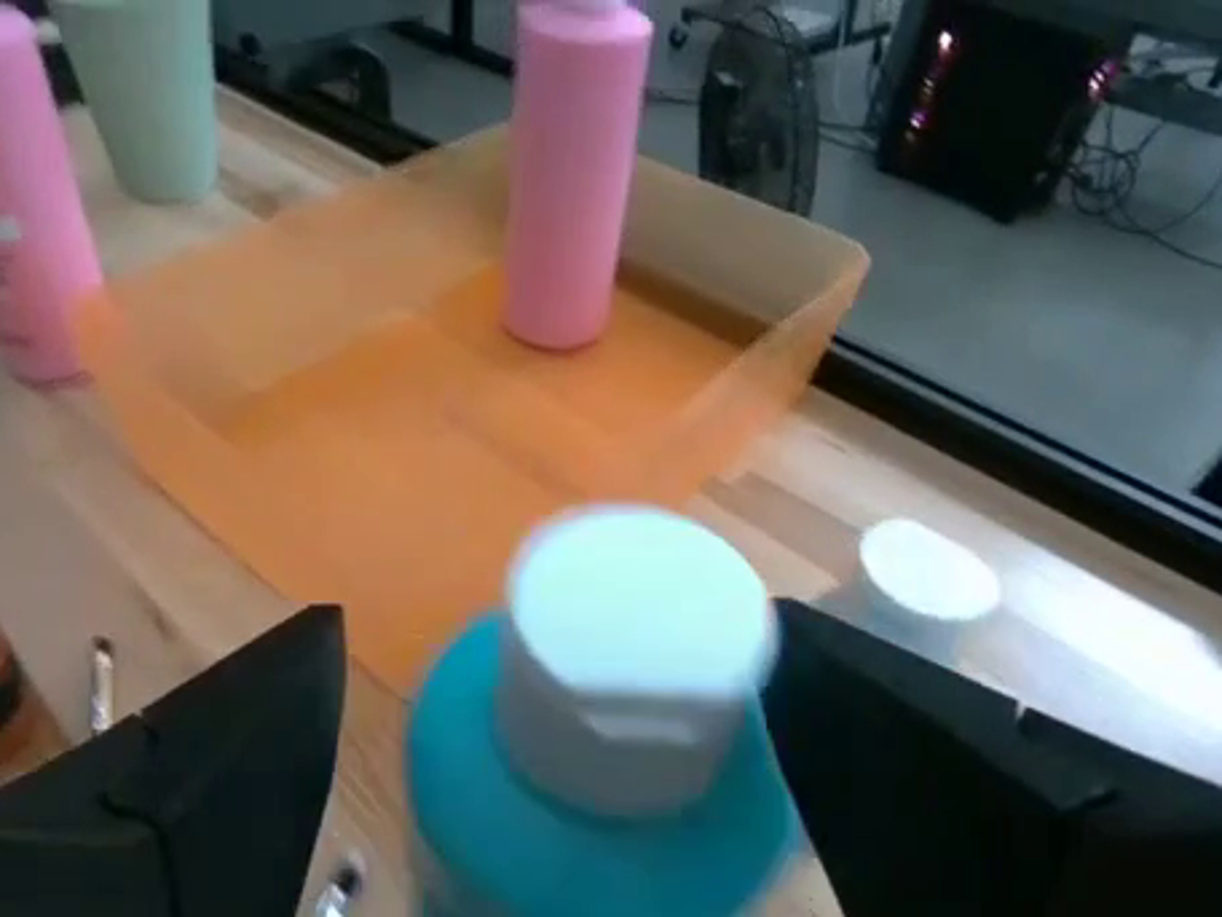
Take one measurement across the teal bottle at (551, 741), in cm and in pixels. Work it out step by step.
True size: about 4.2 cm
Edge pixels: (408, 751), (764, 727)
Size in the image = sqrt((764 - 408)^2 + (751 - 727)^2) = 357 px
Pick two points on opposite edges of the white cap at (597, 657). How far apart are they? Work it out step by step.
True size: about 2.7 cm
Edge pixels: (501, 647), (764, 676)
Size in the image = sqrt((764 - 501)^2 + (676 - 647)^2) = 265 px
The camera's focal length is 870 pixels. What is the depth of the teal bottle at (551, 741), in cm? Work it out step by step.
Depth = focal length * true size / size in the image = 870 * 4.2 / 357 = 10.2 cm
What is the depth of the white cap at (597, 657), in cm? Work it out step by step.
Depth = focal length * true size / size in the image = 870 * 2.7 / 265 = 8.9 cm
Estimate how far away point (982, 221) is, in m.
2.418
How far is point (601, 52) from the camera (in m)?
0.312
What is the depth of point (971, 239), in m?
2.336
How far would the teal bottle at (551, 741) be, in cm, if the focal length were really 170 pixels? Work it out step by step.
Depth = focal length * true size / size in the image = 170 * 4.2 / 357 = 2.0 cm
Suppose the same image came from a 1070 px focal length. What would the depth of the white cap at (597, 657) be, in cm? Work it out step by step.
Depth = focal length * true size / size in the image = 1070 * 2.7 / 265 = 10.9 cm
